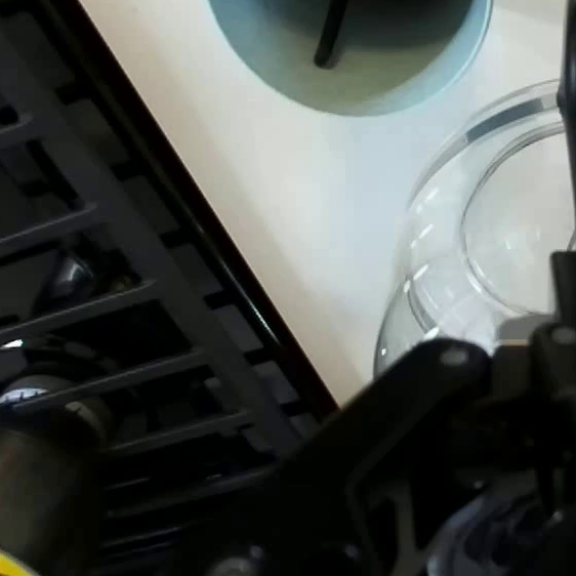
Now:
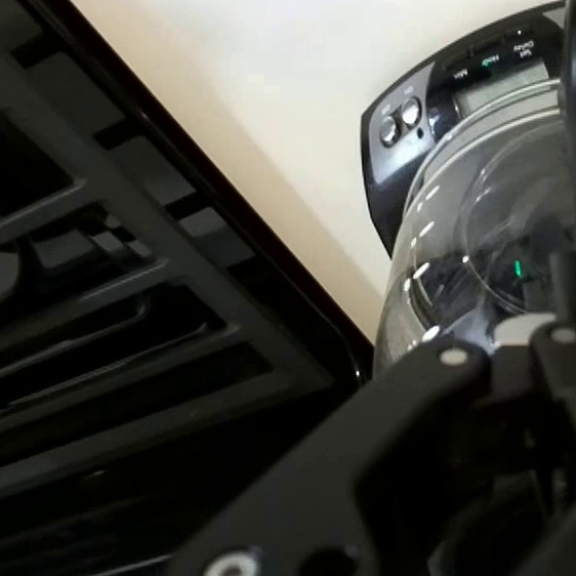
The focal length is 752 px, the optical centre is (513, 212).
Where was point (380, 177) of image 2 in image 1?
hidden
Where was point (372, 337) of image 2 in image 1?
hidden
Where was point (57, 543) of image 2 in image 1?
out of view
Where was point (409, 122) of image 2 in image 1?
hidden
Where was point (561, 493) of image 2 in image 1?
on the gripper
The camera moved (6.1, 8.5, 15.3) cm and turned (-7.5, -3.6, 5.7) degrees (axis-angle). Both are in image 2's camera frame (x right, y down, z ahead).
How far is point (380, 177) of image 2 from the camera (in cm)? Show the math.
In image 1: hidden, so can't triangulate
Depth ~ 29.7 cm
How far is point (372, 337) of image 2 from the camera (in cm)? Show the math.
In image 1: hidden, so can't triangulate
Depth ~ 42.1 cm
